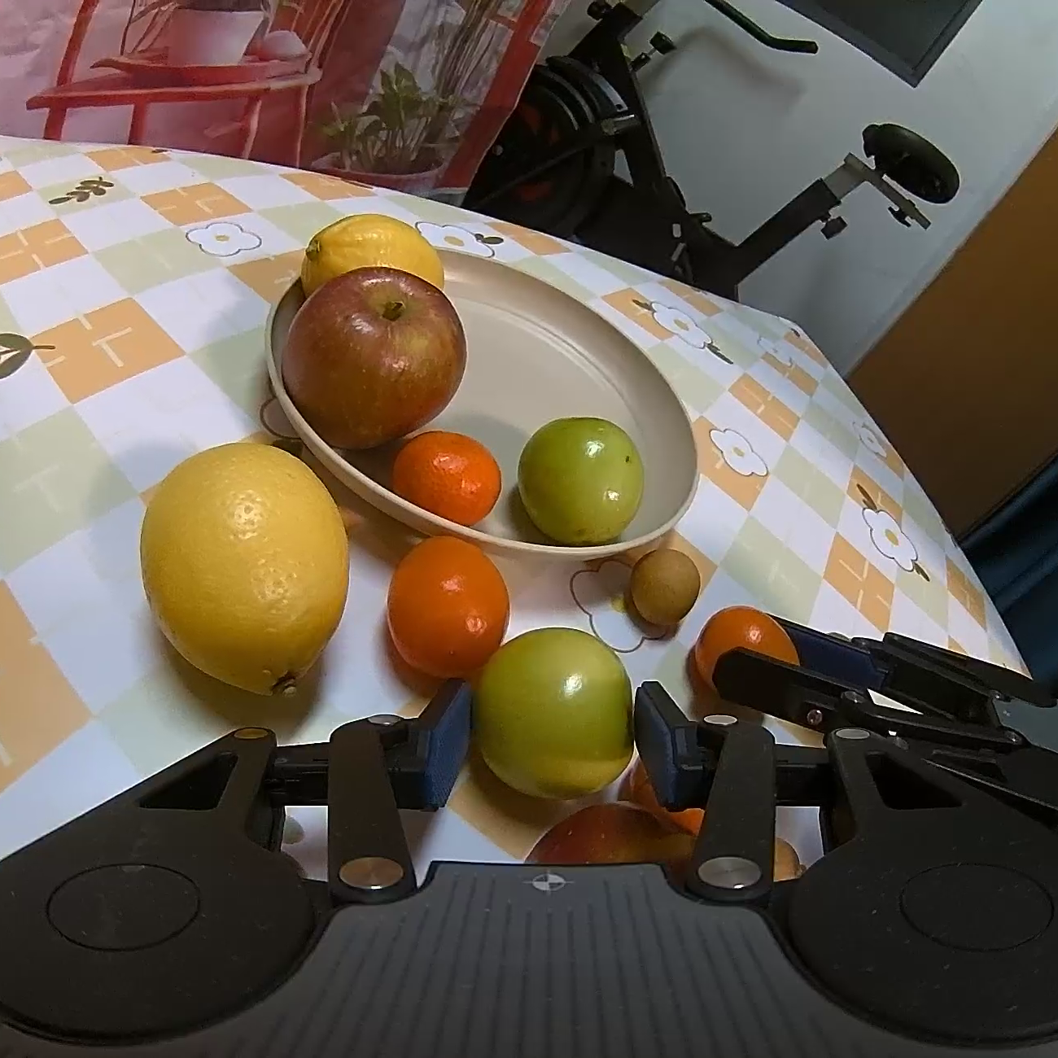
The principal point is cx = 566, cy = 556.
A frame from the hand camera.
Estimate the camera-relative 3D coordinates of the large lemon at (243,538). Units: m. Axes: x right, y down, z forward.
(-0.068, -0.003, 0.125)
